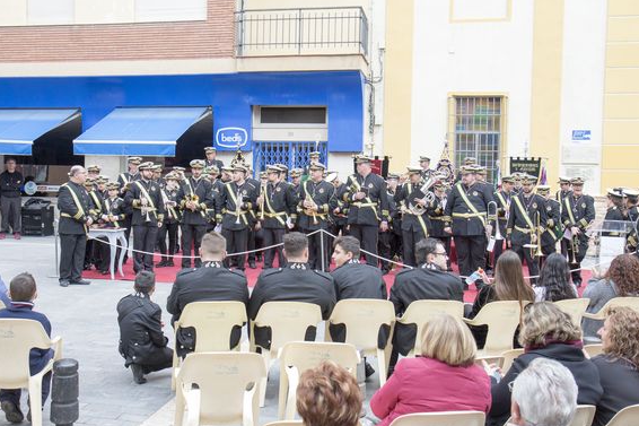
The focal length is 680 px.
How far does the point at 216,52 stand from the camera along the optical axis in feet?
56.1

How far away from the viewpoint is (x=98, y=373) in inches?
266

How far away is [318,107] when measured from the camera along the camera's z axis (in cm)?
1754

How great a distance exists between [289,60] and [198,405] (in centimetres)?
1327

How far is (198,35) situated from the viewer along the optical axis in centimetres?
1722

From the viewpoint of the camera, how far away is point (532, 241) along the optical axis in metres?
11.7

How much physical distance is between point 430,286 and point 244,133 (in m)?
12.0

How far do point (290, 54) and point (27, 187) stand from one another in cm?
852

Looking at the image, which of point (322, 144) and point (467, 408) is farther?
point (322, 144)

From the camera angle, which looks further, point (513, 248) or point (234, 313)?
point (513, 248)

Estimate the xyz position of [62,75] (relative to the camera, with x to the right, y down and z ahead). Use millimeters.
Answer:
(-6795, -3643, 17999)

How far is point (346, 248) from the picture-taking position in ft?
21.8

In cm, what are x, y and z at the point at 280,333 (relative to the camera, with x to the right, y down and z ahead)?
(-33, 103, 576)

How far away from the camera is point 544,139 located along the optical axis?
54.2ft

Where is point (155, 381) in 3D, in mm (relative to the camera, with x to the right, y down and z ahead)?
(-1604, 1642, 6613)

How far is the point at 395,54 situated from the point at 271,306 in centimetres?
1276

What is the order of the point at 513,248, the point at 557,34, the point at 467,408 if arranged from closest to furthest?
the point at 467,408 → the point at 513,248 → the point at 557,34

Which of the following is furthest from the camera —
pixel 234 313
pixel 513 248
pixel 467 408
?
pixel 513 248

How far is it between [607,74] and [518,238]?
6.92 meters

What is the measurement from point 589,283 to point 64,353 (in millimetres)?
5721

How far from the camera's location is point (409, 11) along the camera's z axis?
17.2 m

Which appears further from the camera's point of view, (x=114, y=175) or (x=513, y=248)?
(x=114, y=175)

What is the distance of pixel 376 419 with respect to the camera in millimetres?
5391
